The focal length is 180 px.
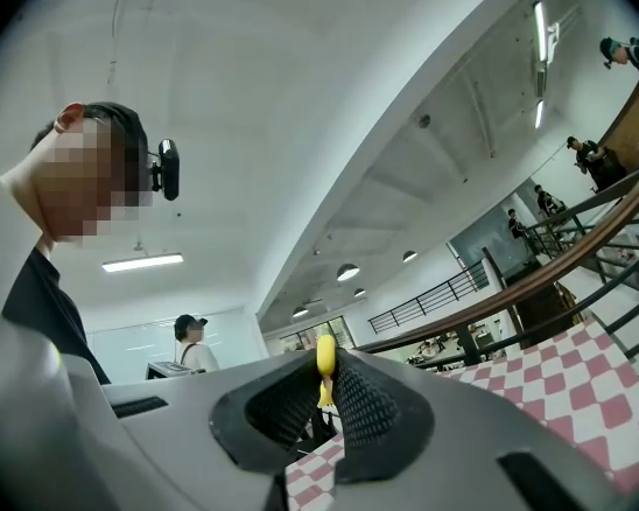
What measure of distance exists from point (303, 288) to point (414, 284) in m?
3.680

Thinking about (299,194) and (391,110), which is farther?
(299,194)

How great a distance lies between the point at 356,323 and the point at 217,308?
4.894m

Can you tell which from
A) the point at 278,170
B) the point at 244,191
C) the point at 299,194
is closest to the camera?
the point at 299,194

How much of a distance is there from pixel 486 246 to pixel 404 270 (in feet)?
8.953

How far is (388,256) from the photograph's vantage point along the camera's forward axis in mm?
5717

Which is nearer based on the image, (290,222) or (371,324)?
(290,222)

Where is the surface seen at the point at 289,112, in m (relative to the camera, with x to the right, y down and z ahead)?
(-0.322, -1.468, 1.515)

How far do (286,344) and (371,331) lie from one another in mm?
3258

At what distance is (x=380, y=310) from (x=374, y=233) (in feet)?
11.398

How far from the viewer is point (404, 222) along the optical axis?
15.235 feet

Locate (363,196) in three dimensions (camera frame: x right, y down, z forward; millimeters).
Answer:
(849, -1162, 3279)

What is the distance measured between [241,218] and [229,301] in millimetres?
1469

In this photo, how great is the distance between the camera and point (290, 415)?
0.218 feet

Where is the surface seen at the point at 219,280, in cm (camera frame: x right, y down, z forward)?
(-185.4, 45.6, 302.0)

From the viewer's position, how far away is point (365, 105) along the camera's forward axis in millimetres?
845

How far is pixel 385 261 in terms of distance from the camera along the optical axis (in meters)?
5.873

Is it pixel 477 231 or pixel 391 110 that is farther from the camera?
pixel 477 231

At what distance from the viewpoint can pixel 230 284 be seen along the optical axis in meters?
3.060

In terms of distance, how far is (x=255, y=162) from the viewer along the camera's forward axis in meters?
1.989

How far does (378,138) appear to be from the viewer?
88.1cm

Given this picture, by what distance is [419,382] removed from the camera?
5.7cm

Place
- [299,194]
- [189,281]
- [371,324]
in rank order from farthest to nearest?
[371,324]
[189,281]
[299,194]
